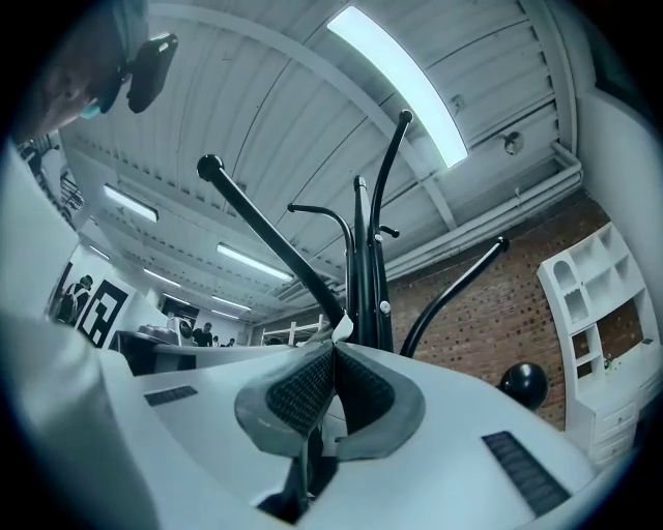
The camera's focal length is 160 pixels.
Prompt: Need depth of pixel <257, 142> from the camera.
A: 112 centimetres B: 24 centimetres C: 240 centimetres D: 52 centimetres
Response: A

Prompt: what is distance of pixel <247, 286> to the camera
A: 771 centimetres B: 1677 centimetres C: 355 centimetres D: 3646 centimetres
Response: C

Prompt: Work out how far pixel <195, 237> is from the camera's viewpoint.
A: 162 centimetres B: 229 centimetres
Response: B

